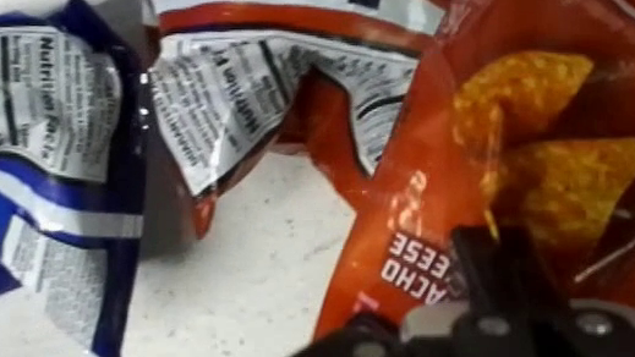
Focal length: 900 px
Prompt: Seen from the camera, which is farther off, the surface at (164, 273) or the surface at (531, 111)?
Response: The surface at (164, 273)

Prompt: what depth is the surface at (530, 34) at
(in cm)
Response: 17.1 cm

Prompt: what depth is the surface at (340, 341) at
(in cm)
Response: 12.0 cm

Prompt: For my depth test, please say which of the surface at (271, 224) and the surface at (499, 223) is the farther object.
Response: The surface at (271, 224)

